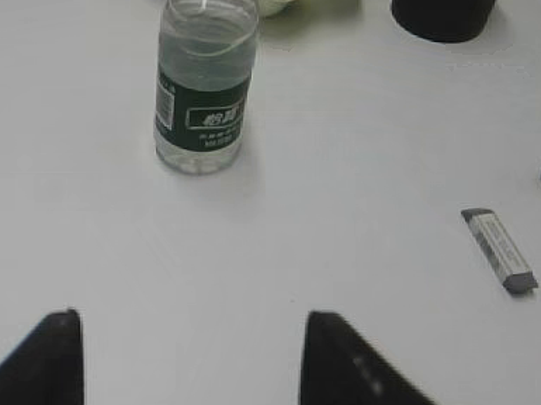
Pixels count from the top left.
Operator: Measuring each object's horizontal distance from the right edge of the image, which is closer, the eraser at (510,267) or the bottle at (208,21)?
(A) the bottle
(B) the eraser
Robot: B
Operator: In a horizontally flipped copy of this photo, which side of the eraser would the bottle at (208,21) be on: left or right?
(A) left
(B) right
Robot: B
